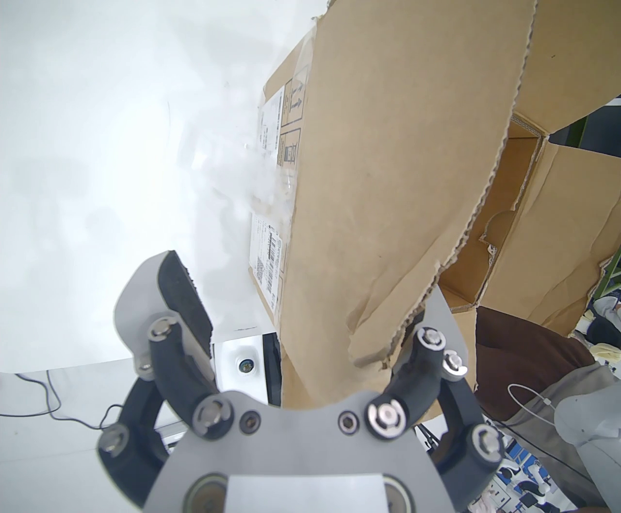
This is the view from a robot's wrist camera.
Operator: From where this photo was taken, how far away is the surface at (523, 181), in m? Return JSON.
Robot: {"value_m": 0.272}
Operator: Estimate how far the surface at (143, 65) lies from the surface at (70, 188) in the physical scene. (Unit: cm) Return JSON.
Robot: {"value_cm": 15.4}
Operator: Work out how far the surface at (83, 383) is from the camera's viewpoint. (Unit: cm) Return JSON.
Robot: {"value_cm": 87.6}
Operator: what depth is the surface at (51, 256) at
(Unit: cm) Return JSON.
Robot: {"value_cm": 25.0}
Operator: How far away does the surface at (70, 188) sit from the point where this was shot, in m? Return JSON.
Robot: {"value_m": 0.237}
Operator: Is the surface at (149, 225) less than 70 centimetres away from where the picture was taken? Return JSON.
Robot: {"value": true}
